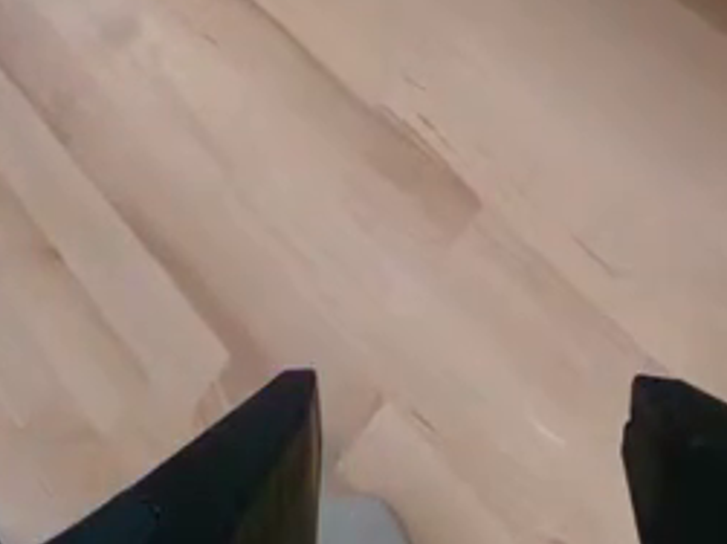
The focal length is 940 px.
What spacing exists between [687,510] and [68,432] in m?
0.485

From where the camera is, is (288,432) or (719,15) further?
(719,15)

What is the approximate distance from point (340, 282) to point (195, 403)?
104mm

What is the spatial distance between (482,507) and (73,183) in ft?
1.006

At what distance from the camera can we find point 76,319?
53.3cm

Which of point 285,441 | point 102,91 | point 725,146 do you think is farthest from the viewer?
point 102,91

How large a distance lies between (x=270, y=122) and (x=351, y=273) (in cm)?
9.2

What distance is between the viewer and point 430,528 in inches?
15.74

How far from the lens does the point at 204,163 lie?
1.610 feet

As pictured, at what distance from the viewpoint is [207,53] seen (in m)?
0.499

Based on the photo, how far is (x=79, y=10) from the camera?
55.9 centimetres

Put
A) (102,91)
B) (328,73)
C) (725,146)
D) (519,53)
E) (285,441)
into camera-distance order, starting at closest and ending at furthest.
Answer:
(285,441) < (725,146) < (519,53) < (328,73) < (102,91)

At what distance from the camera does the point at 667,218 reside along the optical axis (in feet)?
1.170

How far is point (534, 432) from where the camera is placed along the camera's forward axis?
0.378 metres

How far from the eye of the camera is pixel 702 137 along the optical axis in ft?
1.155

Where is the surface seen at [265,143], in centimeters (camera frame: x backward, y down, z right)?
(-47.0, -6.5, -4.9)

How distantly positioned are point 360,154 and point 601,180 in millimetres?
118

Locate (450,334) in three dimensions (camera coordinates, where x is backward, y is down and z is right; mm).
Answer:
(-403, 26, 38)

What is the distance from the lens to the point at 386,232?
16.76 inches

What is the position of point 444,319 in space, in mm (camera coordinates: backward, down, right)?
(-406, 20, 35)

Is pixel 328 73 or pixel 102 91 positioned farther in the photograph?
pixel 102 91

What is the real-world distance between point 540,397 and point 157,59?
0.286 metres

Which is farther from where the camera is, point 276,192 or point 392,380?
point 276,192
